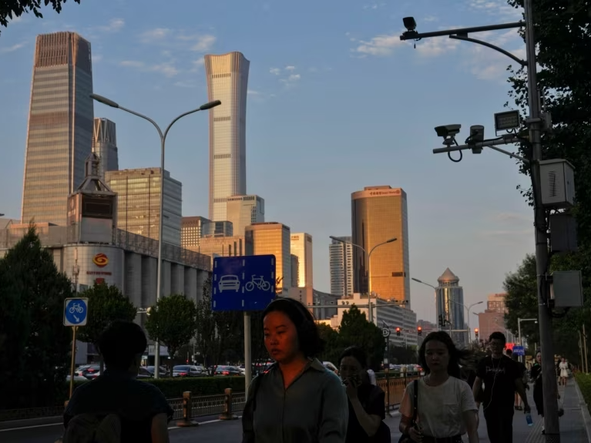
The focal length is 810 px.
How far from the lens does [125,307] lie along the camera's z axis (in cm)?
5654

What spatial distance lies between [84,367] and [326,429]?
56.7 m

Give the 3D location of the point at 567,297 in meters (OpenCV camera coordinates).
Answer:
(3.99, 1.12, 12.04)

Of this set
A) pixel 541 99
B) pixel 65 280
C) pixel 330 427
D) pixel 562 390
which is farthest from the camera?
pixel 562 390

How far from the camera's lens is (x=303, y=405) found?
136 inches

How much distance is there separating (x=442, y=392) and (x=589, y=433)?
9919 mm

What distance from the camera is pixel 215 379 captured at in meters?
34.6

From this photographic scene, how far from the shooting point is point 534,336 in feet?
259

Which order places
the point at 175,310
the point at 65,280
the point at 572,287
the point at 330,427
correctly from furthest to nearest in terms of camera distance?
the point at 175,310
the point at 65,280
the point at 572,287
the point at 330,427

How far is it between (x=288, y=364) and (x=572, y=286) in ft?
30.7

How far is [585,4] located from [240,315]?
35.7m

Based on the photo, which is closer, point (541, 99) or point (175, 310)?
point (541, 99)

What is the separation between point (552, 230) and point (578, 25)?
23.1ft

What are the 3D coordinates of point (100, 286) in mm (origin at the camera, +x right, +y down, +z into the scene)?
(-14547, 4830, 60346)

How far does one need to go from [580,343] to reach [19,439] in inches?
2733

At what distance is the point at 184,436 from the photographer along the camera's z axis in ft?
62.6

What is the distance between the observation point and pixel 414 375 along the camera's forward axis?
1502 inches

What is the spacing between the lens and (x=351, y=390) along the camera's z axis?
5108 millimetres

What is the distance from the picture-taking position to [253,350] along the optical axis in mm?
49796

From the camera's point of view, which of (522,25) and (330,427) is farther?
(522,25)

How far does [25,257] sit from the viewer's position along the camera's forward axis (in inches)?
1069

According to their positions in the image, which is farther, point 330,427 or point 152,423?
point 152,423

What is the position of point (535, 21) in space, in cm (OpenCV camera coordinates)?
(534, -446, 1823)
